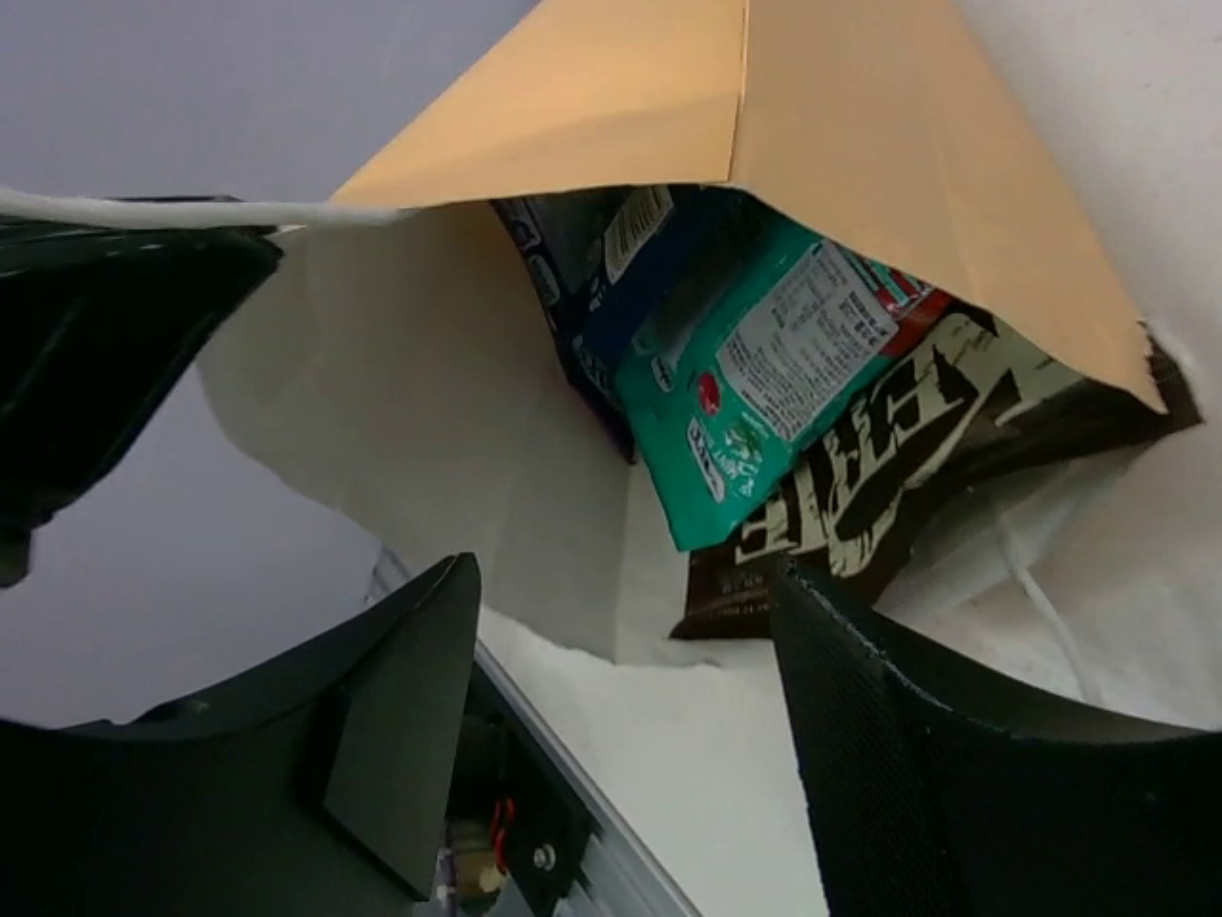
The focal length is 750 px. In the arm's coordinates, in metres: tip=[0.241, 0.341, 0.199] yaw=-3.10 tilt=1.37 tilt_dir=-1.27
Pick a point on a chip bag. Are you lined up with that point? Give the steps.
Chip bag: pixel (917, 488)
Going straight down, the gripper lands at: (1038, 641)
Gap right in the image ≈ 0.005 m (measured parallel to the ground, though from here the point appears left of the landing spot)
Gap up in the image ≈ 0.038 m
Image right, in the arm's axes = (cos(yaw), sin(yaw)) = (cos(-3.10), sin(-3.10)) = (-0.999, -0.042)
Image up, in the arm's axes = (-sin(yaw), cos(yaw)) = (0.042, -0.999)
Move = gap right × image right + gap up × image up = 0.005 × (-0.999, -0.042) + 0.038 × (0.042, -0.999) = (-0.003, -0.038) m
Target = tip + move = (0.241, 0.341) + (-0.003, -0.038) = (0.238, 0.303) m
Distance to move = √((-0.003)² + (-0.038)²) = 0.038 m
Lined up (within 0.02 m)? 0.038 ≥ 0.02, so no
